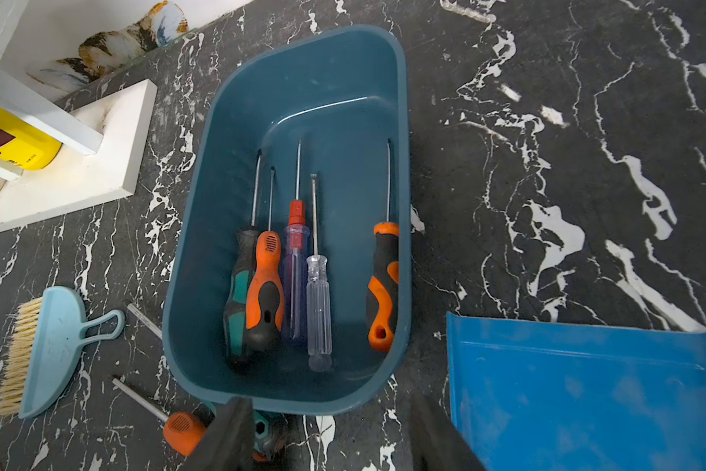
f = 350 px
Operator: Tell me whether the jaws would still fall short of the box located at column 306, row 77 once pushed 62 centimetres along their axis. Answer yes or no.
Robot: no
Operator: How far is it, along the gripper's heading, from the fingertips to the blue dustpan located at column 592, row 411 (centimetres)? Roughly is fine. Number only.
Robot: 6
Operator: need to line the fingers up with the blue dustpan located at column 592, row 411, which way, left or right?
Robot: right
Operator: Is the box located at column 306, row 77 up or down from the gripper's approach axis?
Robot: up
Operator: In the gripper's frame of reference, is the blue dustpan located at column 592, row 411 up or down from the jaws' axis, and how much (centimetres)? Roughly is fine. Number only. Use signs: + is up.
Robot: -8
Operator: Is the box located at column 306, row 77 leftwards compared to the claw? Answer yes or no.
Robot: yes
